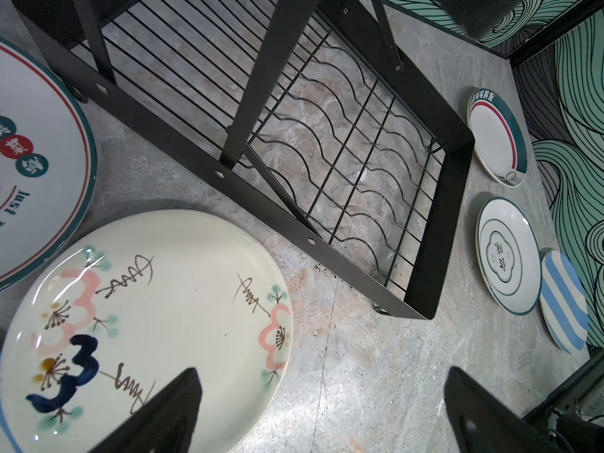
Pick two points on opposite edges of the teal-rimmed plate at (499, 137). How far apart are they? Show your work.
Real span: about 20.2 cm
Opposite edges: (480, 88), (513, 186)
Span in the image = sqrt((513 - 480)^2 + (186 - 88)^2) = 103 px
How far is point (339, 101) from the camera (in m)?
0.34
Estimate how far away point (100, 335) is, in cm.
19.7
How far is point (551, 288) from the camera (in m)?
0.55
